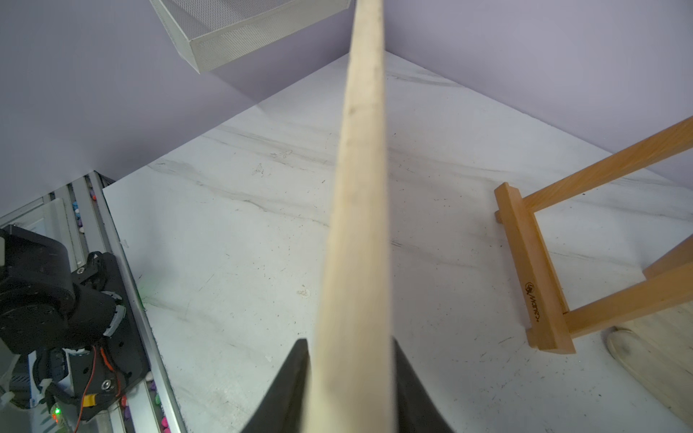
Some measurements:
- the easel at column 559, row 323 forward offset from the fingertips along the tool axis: 11 centimeters
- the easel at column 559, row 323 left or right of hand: right
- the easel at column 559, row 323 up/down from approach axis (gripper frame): down by 12 centimeters
